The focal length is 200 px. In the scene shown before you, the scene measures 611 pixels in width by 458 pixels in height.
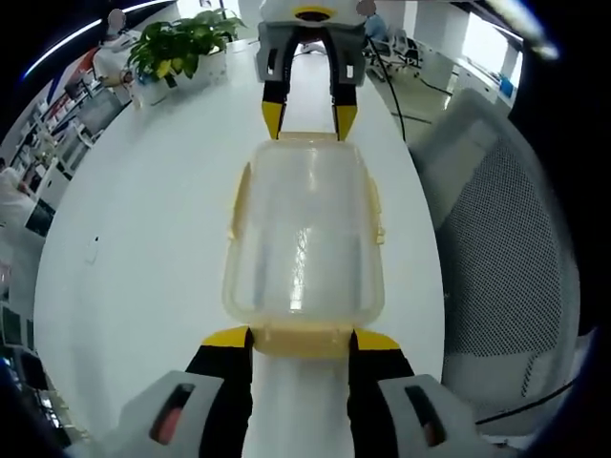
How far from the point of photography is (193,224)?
251mm

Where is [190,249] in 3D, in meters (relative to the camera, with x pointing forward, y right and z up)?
(0.235, -0.147, -0.018)

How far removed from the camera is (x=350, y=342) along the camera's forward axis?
0.321ft

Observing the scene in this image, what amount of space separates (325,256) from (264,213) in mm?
71

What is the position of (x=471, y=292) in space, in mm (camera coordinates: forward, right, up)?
(189, 220, -74)

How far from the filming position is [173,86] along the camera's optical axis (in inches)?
18.97

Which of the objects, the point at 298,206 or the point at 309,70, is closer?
the point at 298,206

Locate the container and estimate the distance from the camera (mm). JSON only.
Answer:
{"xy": [304, 243], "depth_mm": 181}

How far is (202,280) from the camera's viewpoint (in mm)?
217

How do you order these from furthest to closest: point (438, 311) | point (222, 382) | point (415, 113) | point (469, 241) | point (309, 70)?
point (415, 113)
point (309, 70)
point (469, 241)
point (438, 311)
point (222, 382)

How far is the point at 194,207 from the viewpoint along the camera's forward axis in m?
0.26

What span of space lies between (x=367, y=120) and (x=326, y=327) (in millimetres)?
382

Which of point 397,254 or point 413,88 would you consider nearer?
point 397,254

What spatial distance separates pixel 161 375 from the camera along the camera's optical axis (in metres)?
0.16

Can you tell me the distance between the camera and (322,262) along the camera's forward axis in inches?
6.85

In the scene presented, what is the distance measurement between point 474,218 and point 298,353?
27.6 cm

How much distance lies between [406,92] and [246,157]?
2.92m

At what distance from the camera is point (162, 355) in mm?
174
